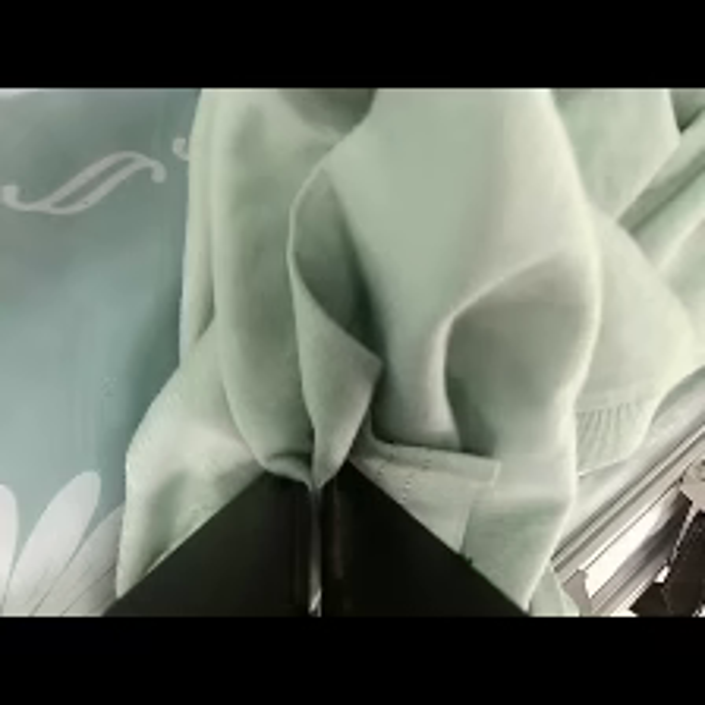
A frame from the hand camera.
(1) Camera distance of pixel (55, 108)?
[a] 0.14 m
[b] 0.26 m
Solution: a
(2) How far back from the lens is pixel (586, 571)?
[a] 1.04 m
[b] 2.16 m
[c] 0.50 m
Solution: c
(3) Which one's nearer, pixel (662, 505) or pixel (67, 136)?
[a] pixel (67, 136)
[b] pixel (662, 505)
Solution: a
